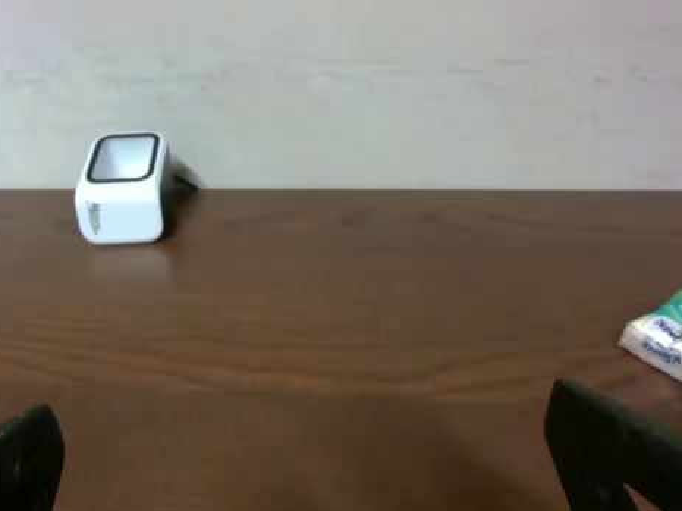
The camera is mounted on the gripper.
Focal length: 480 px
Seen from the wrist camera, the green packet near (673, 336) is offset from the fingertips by 10.1 in right.
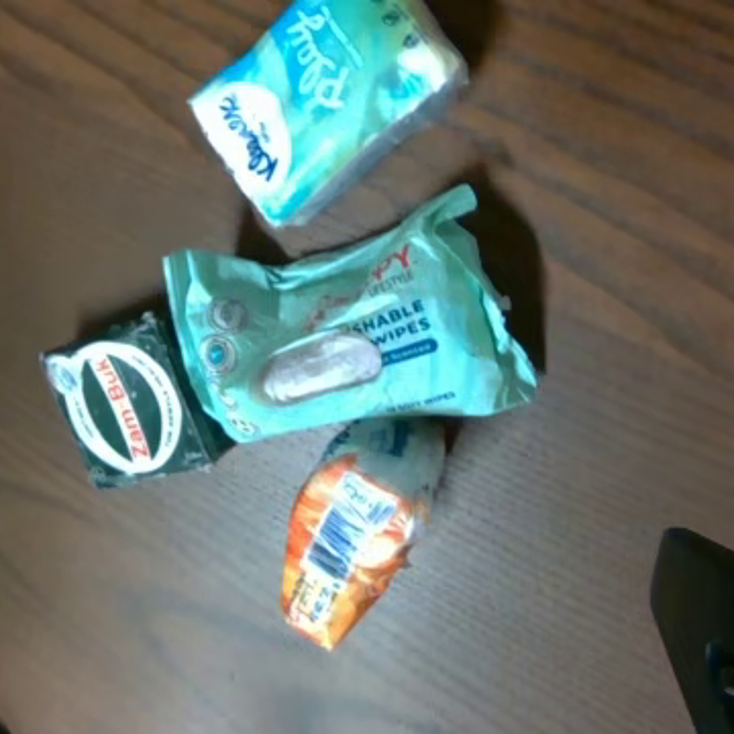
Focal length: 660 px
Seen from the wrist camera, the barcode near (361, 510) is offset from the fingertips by 0.8 in right.
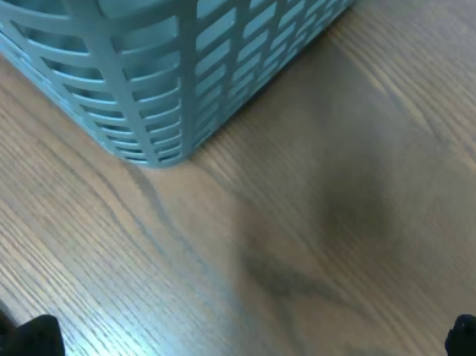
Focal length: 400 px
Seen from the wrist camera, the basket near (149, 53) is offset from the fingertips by 1.7 in left.
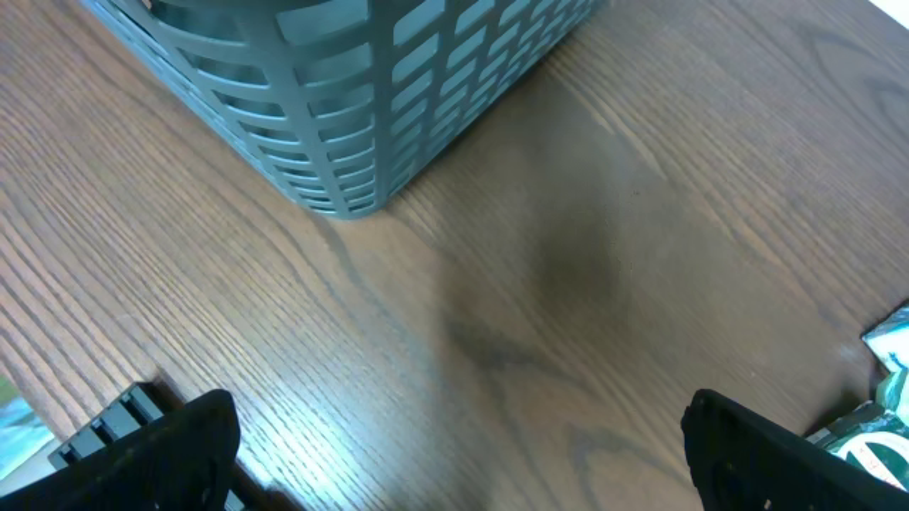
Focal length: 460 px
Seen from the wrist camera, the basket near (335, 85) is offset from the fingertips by 1.7 in left.
